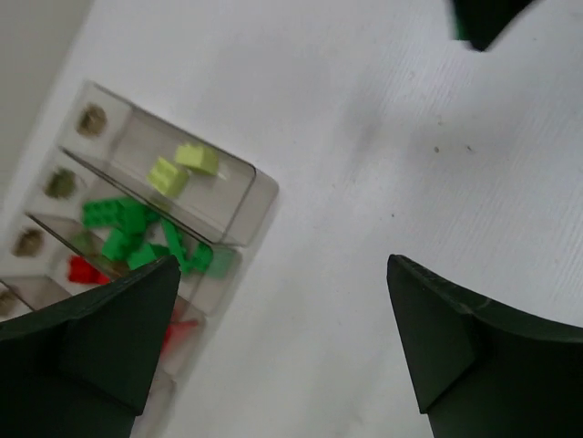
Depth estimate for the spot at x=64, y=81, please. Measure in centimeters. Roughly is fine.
The depth of the spot at x=64, y=81 is 48 cm.

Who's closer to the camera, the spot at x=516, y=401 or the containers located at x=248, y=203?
Looking at the spot at x=516, y=401 and the containers located at x=248, y=203, what sits nearer the lens is the spot at x=516, y=401.

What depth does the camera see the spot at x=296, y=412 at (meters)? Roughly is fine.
In camera coordinates, the spot at x=296, y=412 has a depth of 0.33 m.

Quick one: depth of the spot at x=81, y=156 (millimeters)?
The spot at x=81, y=156 sits 405 mm from the camera.

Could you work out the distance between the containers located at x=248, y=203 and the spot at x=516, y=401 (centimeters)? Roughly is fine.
distance from the containers located at x=248, y=203 to the spot at x=516, y=401 is roughly 28 cm

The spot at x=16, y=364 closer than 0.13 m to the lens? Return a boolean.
True

